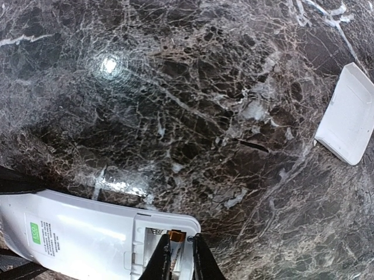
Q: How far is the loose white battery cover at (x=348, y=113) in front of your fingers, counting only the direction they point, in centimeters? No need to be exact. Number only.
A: 3
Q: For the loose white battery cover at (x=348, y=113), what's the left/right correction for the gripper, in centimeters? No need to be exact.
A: right by 10
